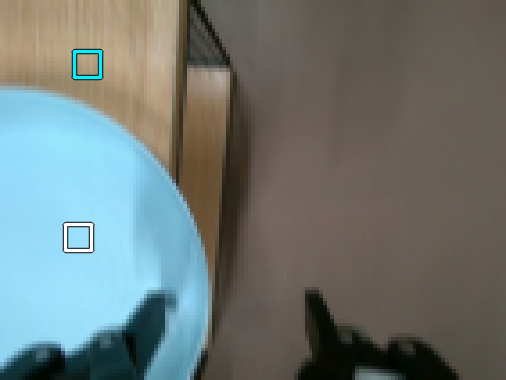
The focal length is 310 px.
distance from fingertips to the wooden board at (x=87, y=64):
5.5 inches.
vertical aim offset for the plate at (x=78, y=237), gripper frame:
Up: 1.5 inches.
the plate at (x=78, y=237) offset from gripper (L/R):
Left: 3.0 inches.
